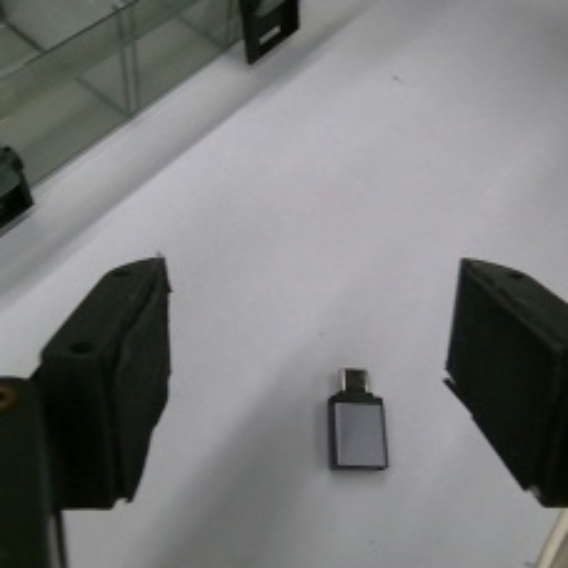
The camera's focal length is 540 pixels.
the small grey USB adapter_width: 0.014 meters
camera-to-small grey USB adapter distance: 0.140 meters
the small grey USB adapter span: 0.026 meters
